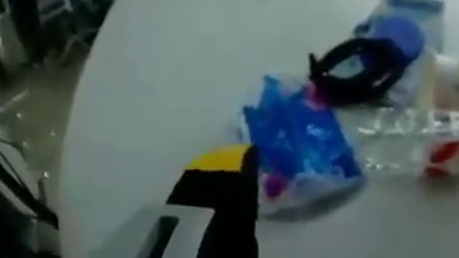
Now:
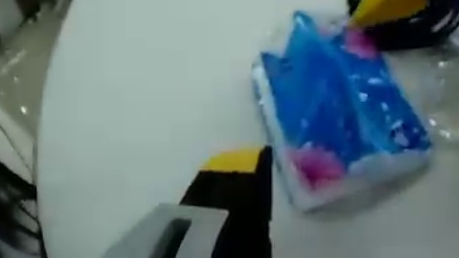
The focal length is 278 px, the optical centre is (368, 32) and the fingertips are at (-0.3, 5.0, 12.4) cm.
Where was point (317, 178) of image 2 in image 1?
[275, 194]
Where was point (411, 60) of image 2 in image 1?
[355, 111]
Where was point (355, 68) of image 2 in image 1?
[309, 118]
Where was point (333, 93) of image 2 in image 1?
[287, 134]
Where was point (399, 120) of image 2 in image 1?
[337, 155]
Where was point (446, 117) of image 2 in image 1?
[374, 154]
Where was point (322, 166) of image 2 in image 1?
[279, 186]
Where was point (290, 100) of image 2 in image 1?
[261, 140]
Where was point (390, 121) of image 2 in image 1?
[331, 156]
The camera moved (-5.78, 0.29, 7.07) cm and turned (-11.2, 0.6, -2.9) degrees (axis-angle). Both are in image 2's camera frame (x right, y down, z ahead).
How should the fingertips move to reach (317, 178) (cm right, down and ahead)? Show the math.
Same point in image 1: (275, 194)
Lens distortion: too large to triangulate
Depth ~ 15.4 cm
Right of the camera ~ -3.2 cm
Down from the camera ~ 9.1 cm
From the fingertips = (right, down, depth) - fingertips = (-3.2, 9.1, 15.4) - (-0.3, 5.0, 12.4) = (-2.9, 4.1, 3.0) cm
Is that point where the fingertips would close? no
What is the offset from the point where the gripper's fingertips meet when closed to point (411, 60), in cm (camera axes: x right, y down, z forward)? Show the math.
Same point in image 1: (355, 111)
Lens distortion: small
Corrected for the turn = (355, 111) rotated by (11.2, -0.6, 2.9) degrees = (350, 54)
Disparity in x = 350 - 411 = -61 px
Pixels from centre = 350 - 368 = -18 px
Depth = (focal length * move right - pixels from centre * move ahead) / disparity = (278 * (-5.78) - (-18) * 7.07) / (-61) = (-1606.84 - (-127.26)) / (-61) = -1479.58 / (-61) = 24.3 cm
Right of the camera = (x - centre x) * depth / focal length = (411 - 368) * 24.3 / 278 = 3.8 cm
Down from the camera = (y - centre y) * depth / focal length = (60 - 32) * 24.3 / 278 = 2.4 cm
From the fingertips = (right, down, depth) - fingertips = (3.8, 2.4, 24.3) - (-0.3, 5.0, 12.4) = (4.1, -2.6, 11.9) cm
Is that point where the fingertips would close? no
